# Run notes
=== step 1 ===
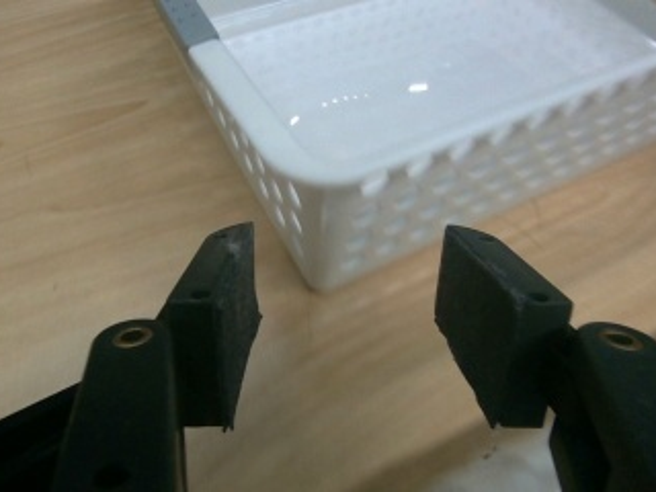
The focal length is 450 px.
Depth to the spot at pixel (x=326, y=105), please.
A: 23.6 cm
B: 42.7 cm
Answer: A
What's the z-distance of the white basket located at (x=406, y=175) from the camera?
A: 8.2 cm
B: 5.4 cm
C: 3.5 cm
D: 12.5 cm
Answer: D
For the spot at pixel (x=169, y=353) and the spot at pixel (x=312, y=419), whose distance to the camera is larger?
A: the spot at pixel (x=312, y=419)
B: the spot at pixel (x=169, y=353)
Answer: A
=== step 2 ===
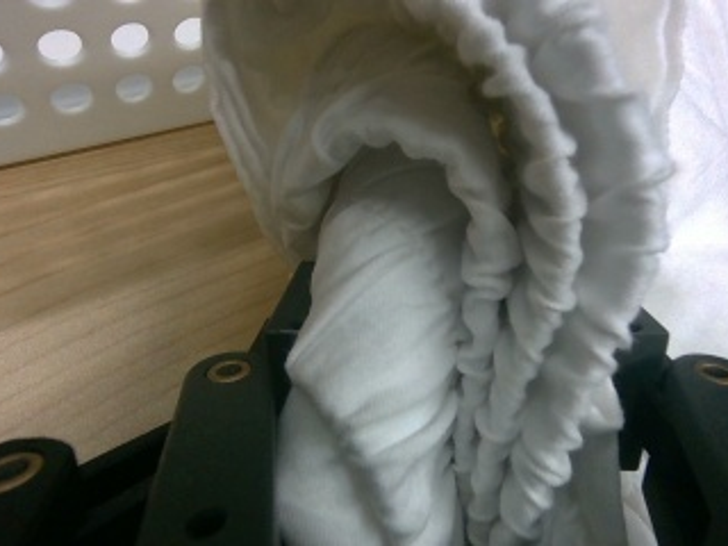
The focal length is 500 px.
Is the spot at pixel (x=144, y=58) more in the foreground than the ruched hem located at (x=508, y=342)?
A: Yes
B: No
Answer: B
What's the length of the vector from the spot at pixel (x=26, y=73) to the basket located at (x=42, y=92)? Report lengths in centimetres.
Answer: 0.6 cm.
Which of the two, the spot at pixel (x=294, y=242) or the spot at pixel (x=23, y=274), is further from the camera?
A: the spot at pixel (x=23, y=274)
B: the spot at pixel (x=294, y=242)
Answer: A
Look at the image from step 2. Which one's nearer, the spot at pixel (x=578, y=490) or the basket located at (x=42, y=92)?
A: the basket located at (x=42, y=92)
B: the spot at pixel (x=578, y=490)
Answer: B
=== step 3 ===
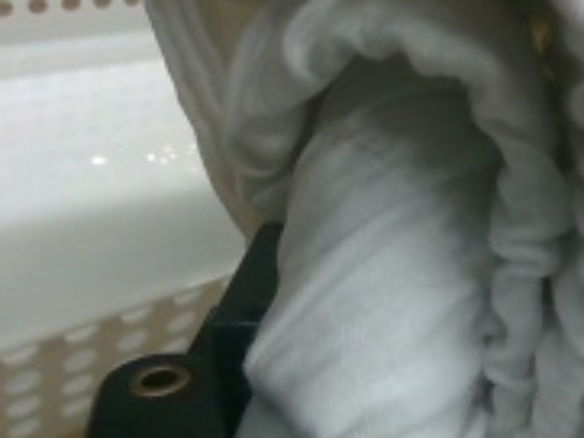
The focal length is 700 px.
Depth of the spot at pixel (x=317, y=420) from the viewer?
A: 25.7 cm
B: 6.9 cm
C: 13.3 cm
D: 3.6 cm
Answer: B
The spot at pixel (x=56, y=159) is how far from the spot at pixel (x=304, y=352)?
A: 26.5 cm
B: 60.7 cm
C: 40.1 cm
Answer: A
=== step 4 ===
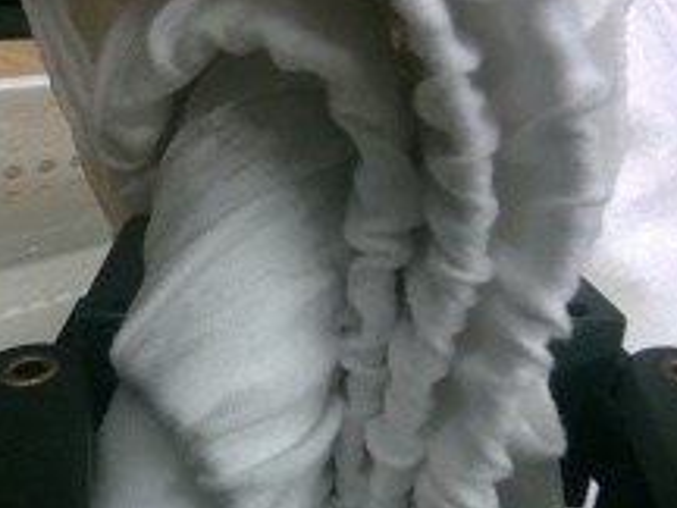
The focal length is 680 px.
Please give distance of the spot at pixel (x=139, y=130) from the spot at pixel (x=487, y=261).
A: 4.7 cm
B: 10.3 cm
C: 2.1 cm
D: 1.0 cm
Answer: A
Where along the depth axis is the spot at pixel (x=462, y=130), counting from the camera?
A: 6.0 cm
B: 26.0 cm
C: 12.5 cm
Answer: A
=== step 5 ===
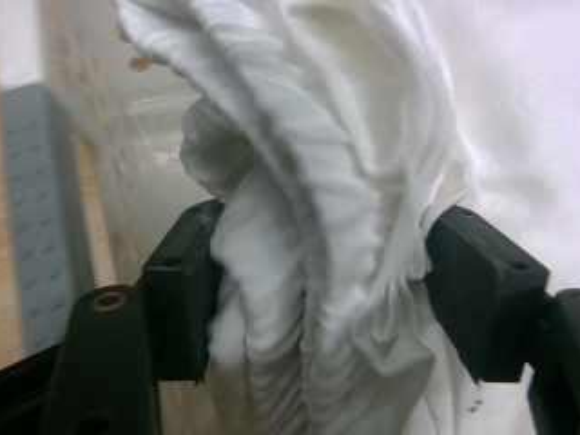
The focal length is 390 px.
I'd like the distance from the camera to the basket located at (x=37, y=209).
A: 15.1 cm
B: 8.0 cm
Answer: B
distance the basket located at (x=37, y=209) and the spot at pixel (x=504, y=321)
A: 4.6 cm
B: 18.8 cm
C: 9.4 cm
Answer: C
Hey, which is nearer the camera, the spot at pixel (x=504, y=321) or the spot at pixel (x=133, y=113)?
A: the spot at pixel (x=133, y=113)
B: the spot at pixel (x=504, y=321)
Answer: B
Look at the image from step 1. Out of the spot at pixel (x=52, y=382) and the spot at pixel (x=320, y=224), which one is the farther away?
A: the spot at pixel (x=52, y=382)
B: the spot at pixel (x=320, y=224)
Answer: A
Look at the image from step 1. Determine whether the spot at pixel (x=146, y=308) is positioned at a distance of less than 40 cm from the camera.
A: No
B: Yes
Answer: B
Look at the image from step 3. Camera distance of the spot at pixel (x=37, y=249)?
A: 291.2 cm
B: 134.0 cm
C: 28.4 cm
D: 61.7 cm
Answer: C
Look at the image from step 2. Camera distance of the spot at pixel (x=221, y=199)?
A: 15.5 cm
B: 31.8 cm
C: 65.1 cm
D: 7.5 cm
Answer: A
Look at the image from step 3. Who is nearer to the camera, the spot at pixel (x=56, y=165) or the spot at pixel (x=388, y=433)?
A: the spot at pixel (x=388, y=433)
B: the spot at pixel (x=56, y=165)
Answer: A
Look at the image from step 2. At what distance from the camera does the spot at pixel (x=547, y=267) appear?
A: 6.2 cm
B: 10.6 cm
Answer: A
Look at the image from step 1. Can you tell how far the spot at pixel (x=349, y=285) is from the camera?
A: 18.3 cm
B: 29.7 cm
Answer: A
